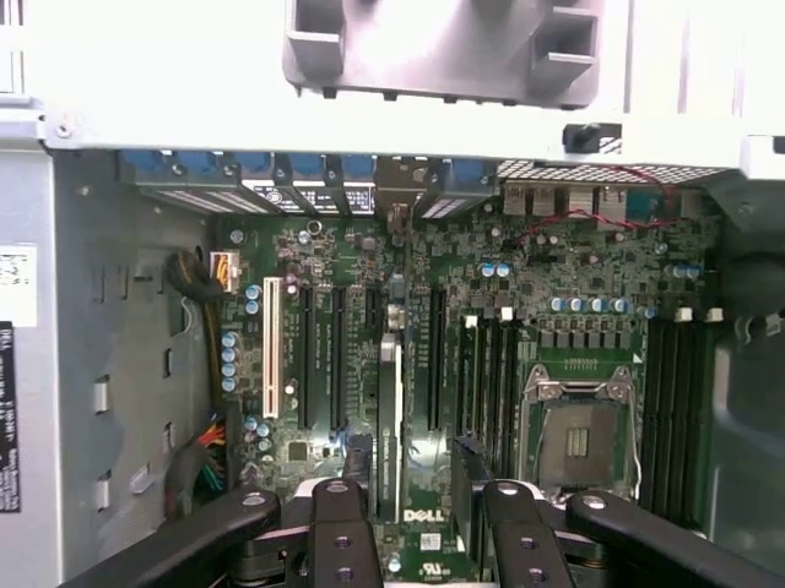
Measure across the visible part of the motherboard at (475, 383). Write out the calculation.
Actual size ≈ 27.3 cm
Opposite edges: (227, 406), (650, 368)
Size in pixels = √((650 - 227)² + (406 - 368)²) = 425 px
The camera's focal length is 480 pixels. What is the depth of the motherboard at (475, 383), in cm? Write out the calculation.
Depth = focal length × actual size / size in pixels = 480 × 27.3 / 425 = 30.8 cm
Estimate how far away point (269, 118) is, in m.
0.150
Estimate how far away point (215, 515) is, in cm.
9.2
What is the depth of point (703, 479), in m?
0.320
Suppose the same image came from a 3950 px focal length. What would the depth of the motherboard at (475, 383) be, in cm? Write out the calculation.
Depth = focal length × actual size / size in pixels = 3950 × 27.3 / 425 = 253.7 cm
